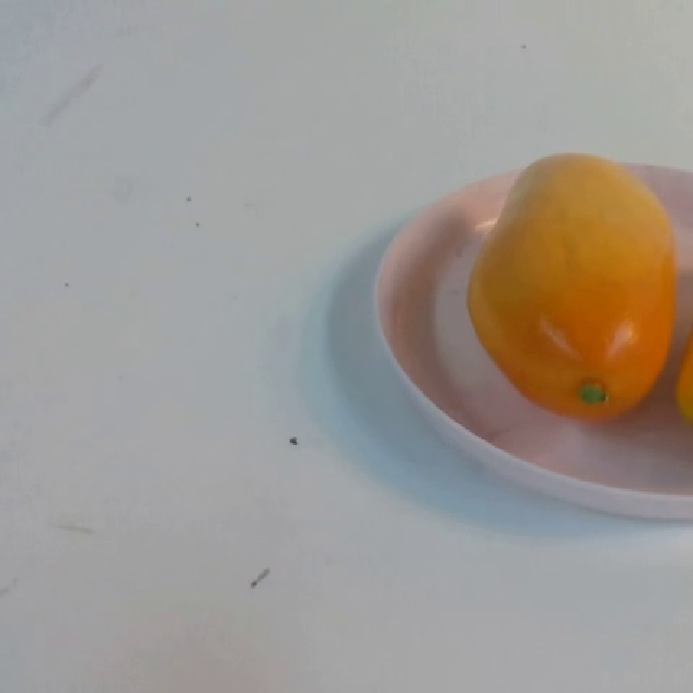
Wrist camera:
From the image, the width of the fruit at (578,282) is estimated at 0.07 m.
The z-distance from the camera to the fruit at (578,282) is 0.26 m.
